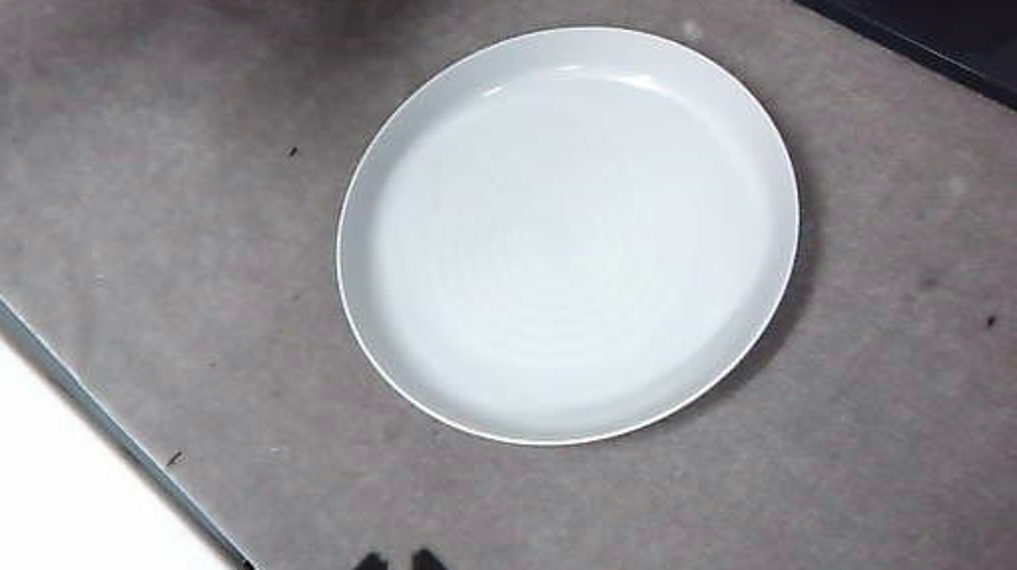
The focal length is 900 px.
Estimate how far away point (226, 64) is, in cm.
46.5
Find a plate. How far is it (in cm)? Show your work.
Pixel: (571, 218)
Edges: (338, 236), (796, 236)
Size in the image = 796 - 338 = 458 px
Physical size ≈ 18.6 cm
Distance = focal length × physical size / size in the image = 900 × 18.6 / 458 = 36.6 cm
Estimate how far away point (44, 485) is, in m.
0.420
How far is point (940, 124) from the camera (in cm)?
35.0
